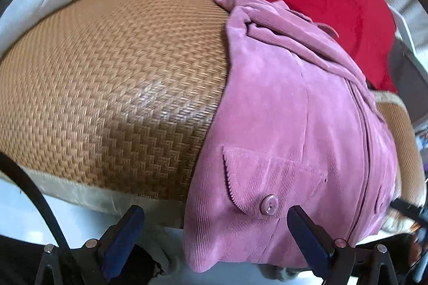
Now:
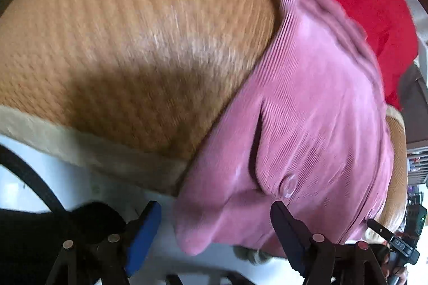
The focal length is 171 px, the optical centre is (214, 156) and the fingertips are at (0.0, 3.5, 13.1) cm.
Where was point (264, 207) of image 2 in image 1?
[256, 225]
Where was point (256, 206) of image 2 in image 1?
[247, 225]
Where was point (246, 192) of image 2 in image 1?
[234, 216]
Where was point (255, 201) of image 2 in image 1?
[245, 222]
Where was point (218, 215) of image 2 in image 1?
[214, 237]
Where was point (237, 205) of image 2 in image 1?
[231, 227]
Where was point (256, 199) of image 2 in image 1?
[245, 220]
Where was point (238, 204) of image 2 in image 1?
[231, 226]
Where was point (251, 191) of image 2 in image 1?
[238, 215]
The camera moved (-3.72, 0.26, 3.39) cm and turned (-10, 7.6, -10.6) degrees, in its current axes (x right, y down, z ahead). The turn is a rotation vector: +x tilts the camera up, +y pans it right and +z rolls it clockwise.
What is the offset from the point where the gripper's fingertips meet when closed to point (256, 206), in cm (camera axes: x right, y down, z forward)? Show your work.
Match in image 1: (247, 225)
Lens distortion: small
Corrected for the turn = (247, 225) rotated by (10, -7.6, 10.6) degrees = (213, 194)
Disparity in x = 213 - 256 = -43 px
Pixels from centre = 213 - 214 = -1 px
Depth = (focal length · move right - pixels from centre · move ahead) / disparity = (171 · (-3.72) - (-1) · 3.39) / (-43) = (-636.12 - (-3.39)) / (-43) = -632.73 / (-43) = 14.7 cm
Right of the camera ≈ 3.8 cm
Down from the camera ≈ 4.5 cm
Offset = (right, down, depth) - fingertips = (3.8, 4.5, 14.7) - (0.0, 3.5, 13.1) = (3.8, 1.0, 1.6) cm
Between the fingers? maybe
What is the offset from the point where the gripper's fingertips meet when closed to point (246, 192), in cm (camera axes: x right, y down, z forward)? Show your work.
Match in image 1: (234, 216)
Lens distortion: small
Corrected for the turn = (234, 216) rotated by (10, -7.6, 10.6) degrees = (203, 185)
Disparity in x = 203 - 246 = -43 px
Pixels from centre = 203 - 214 = -11 px
Depth = (focal length · move right - pixels from centre · move ahead) / disparity = (171 · (-3.72) - (-11) · 3.39) / (-43) = (-636.12 - (-37.29)) / (-43) = -598.83 / (-43) = 13.9 cm
Right of the camera = (x - centre x) · depth / focal length = (246 - 214) · 13.9 / 171 = 2.6 cm
Down from the camera = (y - centre y) · depth / focal length = (192 - 156) · 13.9 / 171 = 2.9 cm
Offset = (right, down, depth) - fingertips = (2.6, 2.9, 13.9) - (0.0, 3.5, 13.1) = (2.6, -0.6, 0.8) cm
Between the fingers? maybe
